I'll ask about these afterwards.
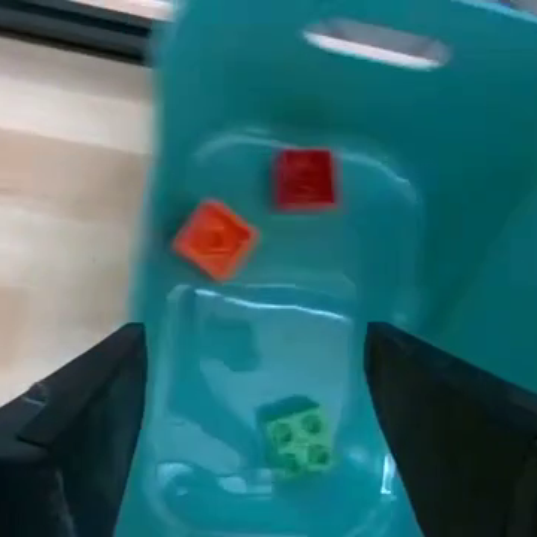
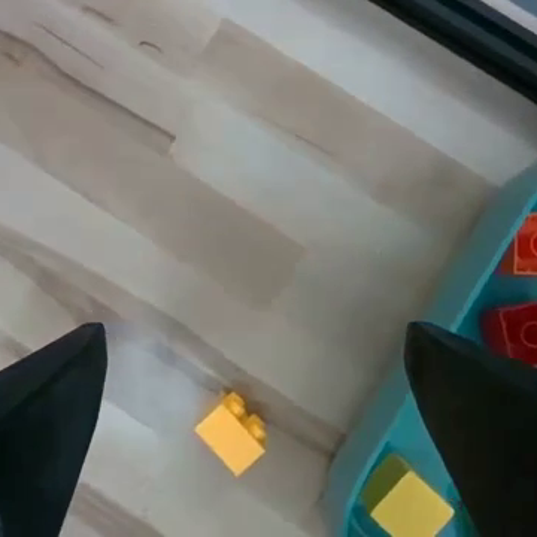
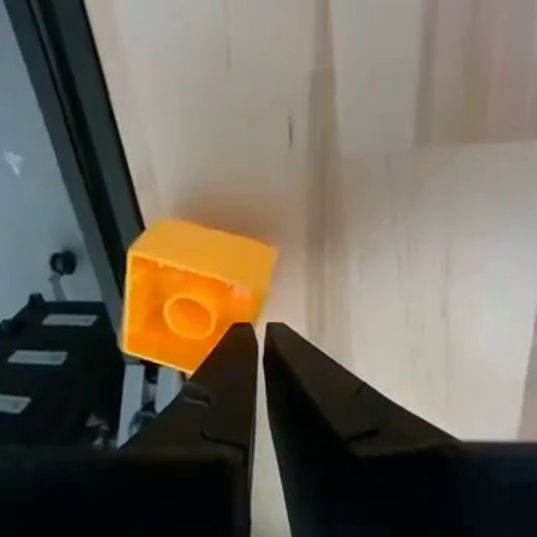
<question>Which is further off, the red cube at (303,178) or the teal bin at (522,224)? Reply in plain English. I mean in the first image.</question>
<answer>The red cube lies farther out.</answer>
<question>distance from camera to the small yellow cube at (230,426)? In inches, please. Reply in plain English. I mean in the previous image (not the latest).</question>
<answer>About 9.3 inches.</answer>
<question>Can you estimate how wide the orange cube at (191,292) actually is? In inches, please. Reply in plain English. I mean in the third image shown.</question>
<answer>Something like 1.3 inches.</answer>
